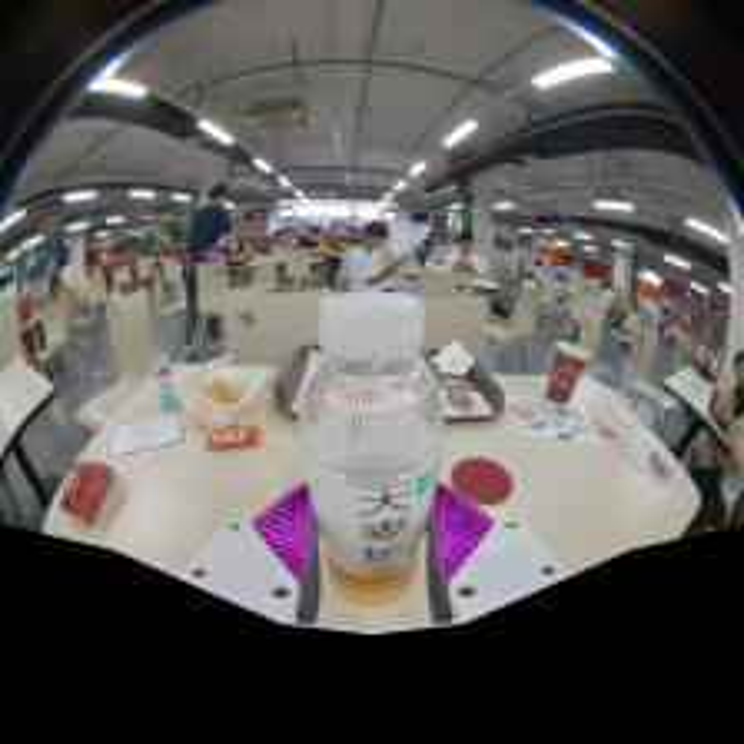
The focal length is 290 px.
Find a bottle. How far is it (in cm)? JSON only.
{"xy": [370, 420], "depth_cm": 8.9}
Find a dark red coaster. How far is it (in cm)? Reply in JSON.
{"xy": [483, 483], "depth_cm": 35.1}
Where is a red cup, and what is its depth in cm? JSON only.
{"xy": [569, 360], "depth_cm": 50.9}
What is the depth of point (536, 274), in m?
5.402
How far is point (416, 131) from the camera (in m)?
4.157
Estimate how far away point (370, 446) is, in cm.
8.9
